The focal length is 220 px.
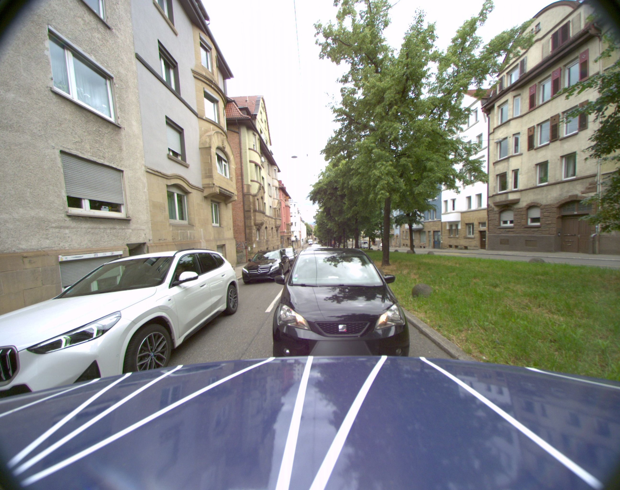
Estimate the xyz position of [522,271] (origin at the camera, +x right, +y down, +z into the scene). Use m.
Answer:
(7.66, 0.87, 7.89)

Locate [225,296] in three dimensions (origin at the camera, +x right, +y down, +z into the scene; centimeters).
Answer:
(-198, 112, 504)

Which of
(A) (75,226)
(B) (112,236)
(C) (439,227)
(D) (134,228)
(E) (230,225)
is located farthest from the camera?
(C) (439,227)

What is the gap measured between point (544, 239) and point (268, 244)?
27355 millimetres

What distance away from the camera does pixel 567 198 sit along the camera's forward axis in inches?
625

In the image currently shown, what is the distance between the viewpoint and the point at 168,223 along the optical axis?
10.2 meters

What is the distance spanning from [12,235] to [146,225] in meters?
3.86

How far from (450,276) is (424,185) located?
3438 mm

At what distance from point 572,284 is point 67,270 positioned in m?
13.0

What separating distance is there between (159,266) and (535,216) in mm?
26264

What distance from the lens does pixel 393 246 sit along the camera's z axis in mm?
52344

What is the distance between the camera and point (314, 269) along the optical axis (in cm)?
419

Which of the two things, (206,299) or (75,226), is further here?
(75,226)

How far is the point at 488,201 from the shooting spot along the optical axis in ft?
75.8

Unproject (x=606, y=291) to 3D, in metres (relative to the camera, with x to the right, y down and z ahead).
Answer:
(6.37, 0.94, 4.70)

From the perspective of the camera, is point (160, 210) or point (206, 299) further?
point (160, 210)

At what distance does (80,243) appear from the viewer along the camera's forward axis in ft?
20.1

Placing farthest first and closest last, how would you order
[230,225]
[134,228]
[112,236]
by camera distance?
[230,225], [134,228], [112,236]

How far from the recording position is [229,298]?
519 centimetres

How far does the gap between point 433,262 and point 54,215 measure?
15108 millimetres

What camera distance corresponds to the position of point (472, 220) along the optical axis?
25.5 m

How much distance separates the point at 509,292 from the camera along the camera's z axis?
5.38 metres

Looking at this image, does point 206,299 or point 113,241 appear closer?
point 206,299
